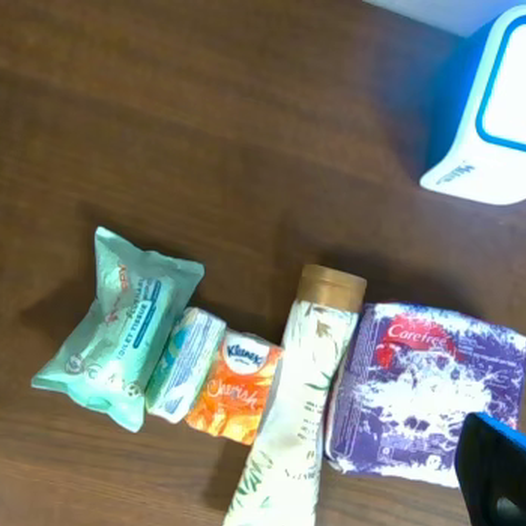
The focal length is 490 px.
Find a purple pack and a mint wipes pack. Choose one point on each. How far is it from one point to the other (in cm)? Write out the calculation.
Purple pack: at (433, 368), depth ≈ 33.5 cm
Mint wipes pack: at (99, 368), depth ≈ 32.0 cm
Offset across the image ≈ 22.6 cm
Depth offset = 33.5 − 32.0 = 1.5 cm
Distance = √(offset across the image² + depth offset²) = √(22.6² + 1.5²) = 22.6 cm
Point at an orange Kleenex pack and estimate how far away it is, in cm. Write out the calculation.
Pixel: (229, 405)
Edges: (217, 435), (256, 337)
Apparent size = √((256 − 217)² + (435 − 337)²) = 105 px
True size ≈ 7.4 cm
Distance from the camera = focal length × true size ÷ apparent size = 490 × 7.4 ÷ 105 = 34.5 cm
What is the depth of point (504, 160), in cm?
35.1
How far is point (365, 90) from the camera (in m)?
0.407
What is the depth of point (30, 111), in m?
0.369
